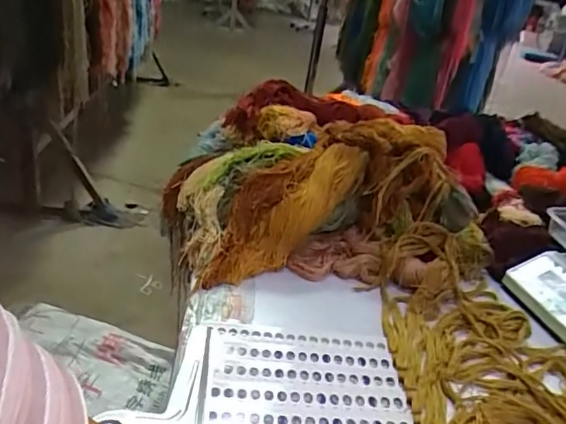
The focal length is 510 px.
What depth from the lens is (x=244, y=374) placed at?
0.532 meters

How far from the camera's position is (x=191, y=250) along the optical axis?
0.707 meters

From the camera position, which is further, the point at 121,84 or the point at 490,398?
the point at 121,84

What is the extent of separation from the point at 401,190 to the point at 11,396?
581 mm

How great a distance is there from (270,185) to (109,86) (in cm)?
163.4

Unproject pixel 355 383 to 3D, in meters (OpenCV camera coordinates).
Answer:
(0.077, 0.183, 0.542)

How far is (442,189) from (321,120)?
362 millimetres

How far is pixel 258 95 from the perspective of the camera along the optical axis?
96.8cm

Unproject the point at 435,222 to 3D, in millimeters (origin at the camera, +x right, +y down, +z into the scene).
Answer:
(217, 15, 723)

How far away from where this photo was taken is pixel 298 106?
3.316 ft

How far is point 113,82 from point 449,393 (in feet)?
6.390

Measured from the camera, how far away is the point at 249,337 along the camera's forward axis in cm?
57.6

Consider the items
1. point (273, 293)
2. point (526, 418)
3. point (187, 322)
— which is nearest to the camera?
point (526, 418)

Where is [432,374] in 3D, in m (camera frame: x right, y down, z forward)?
(0.166, 0.180, 0.563)

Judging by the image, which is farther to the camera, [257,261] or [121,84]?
[121,84]

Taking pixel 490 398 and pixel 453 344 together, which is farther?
pixel 453 344

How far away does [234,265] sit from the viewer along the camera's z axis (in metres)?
0.670

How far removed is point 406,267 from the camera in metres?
0.701

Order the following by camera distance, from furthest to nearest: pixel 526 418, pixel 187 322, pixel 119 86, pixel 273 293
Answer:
pixel 119 86 → pixel 273 293 → pixel 187 322 → pixel 526 418

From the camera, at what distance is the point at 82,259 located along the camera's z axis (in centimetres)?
177.9

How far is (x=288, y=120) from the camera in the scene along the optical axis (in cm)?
97.3

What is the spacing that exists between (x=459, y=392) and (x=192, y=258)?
37.4 centimetres

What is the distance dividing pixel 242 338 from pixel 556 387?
0.363m
